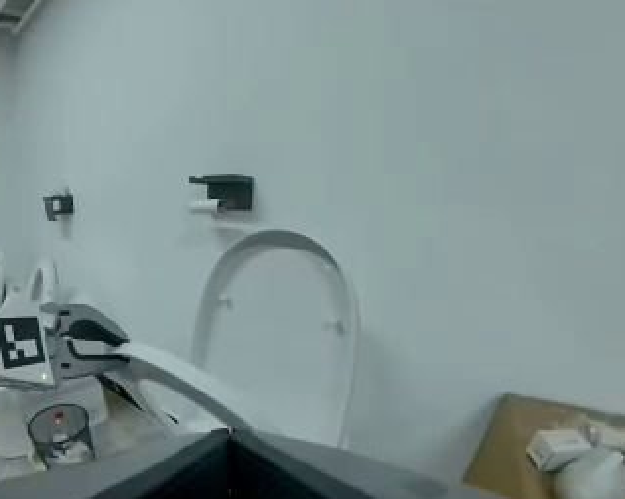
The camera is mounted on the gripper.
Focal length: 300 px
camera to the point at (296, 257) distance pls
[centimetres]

63.6 centimetres.

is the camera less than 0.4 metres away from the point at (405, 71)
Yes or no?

No.

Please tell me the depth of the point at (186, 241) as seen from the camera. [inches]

39.2 inches.

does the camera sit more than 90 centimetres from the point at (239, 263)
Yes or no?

No.

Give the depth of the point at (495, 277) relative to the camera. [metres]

0.669 metres.

